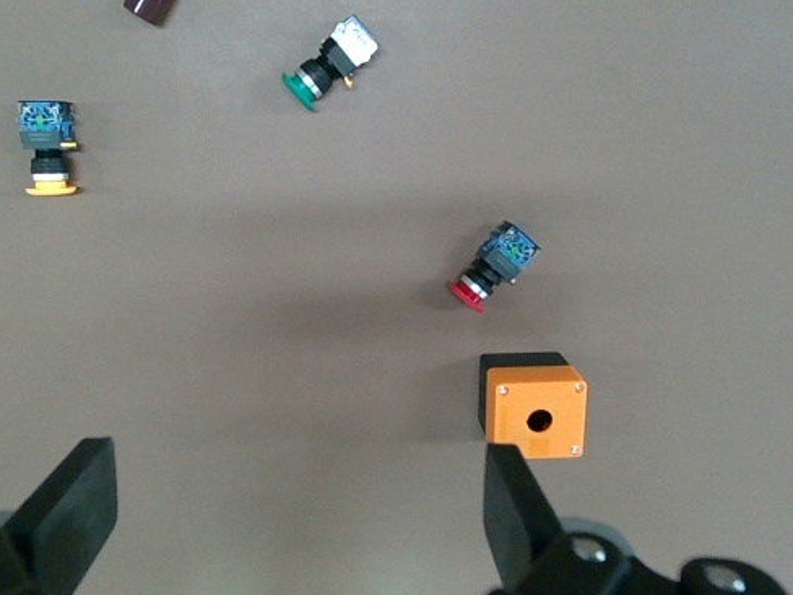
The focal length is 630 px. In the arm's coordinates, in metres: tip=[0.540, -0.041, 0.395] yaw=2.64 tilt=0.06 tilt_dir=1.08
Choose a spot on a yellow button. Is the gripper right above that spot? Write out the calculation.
Yellow button: at (47, 143)
Going straight down, the gripper lands at: (329, 215)
Gap right in the image ≈ -0.229 m
Gap up in the image ≈ 0.066 m
Image right, in the arm's axes = (cos(yaw), sin(yaw)) = (cos(2.64), sin(2.64)) = (-0.877, 0.481)
Image up, in the arm's axes = (-sin(yaw), cos(yaw)) = (-0.481, -0.877)
Move = gap right × image right + gap up × image up = -0.229 × (-0.877, 0.481) + 0.066 × (-0.481, -0.877) = (0.169, -0.168) m
New position = tip + move = (0.540, -0.041) + (0.169, -0.168) = (0.709, -0.209) m
Length of the move = √(0.169² + (-0.168)²) = 0.238 m
Lined up (within 0.02 m)? 0.238 ≥ 0.02, so no
